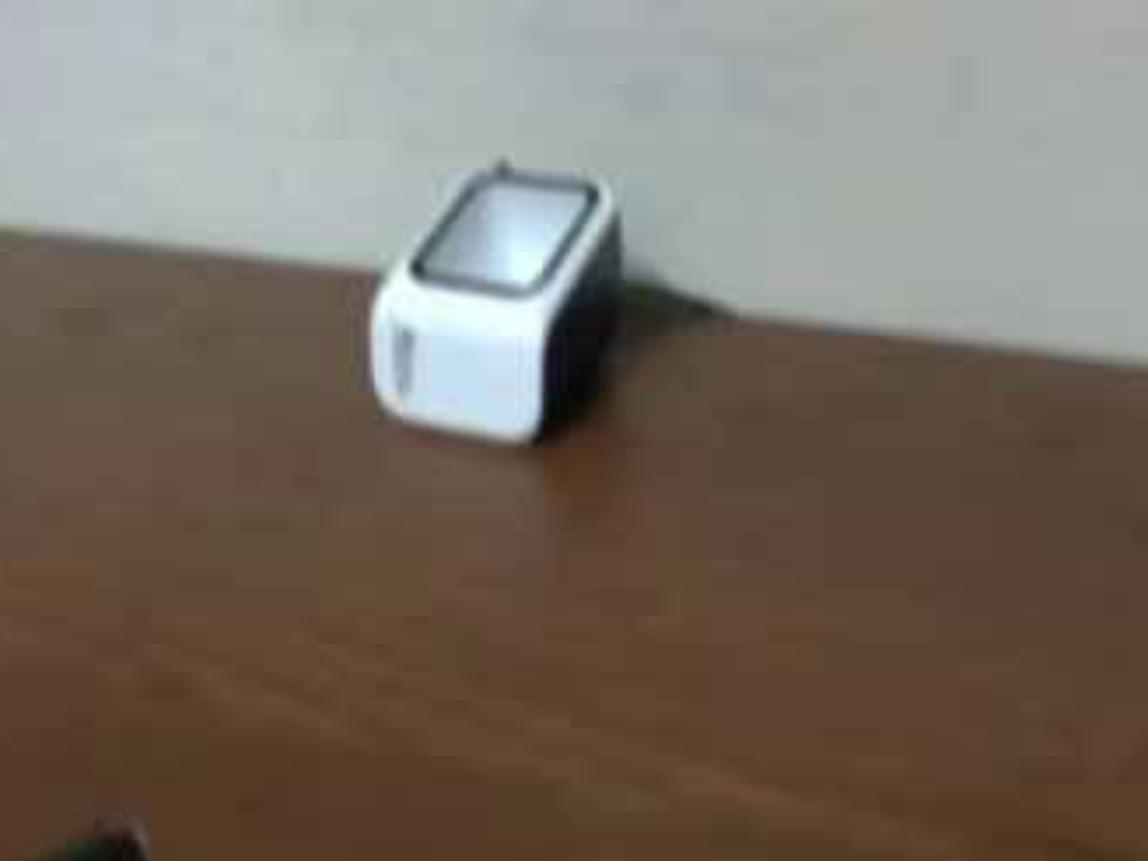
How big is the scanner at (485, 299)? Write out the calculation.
Actual size ≈ 12.0 cm
Opposite edges: (383, 279), (623, 327)
Size in the image = sqrt((623 - 383)^2 + (327 - 279)^2) = 245 px
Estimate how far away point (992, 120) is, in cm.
55.9
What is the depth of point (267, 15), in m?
0.646
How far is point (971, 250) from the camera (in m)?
0.597
